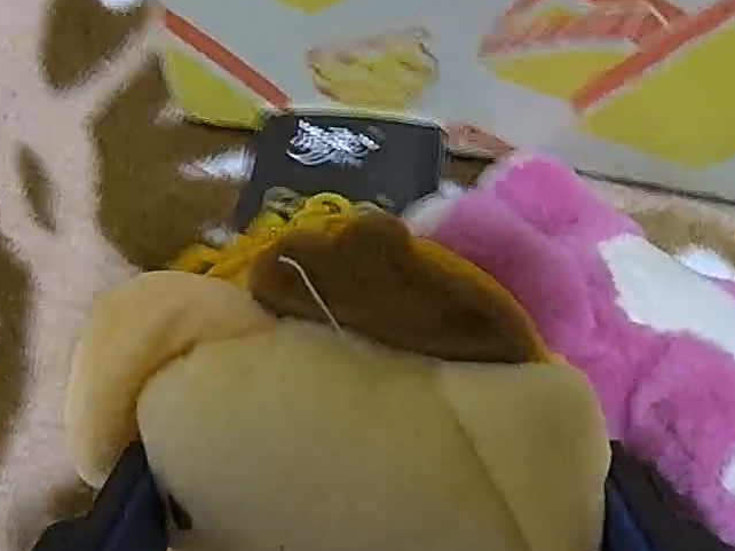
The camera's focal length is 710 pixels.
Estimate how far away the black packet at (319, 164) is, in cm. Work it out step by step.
Physical size ≈ 4.6 cm
Edge pixels: (248, 171), (446, 152)
Size in the image = √((446 - 248)² + (171 - 152)²) = 199 px
Distance from the camera = focal length × physical size / size in the image = 710 × 4.6 / 199 = 16.4 cm
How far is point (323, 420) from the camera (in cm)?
9.2
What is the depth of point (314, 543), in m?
0.09
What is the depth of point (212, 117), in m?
0.18
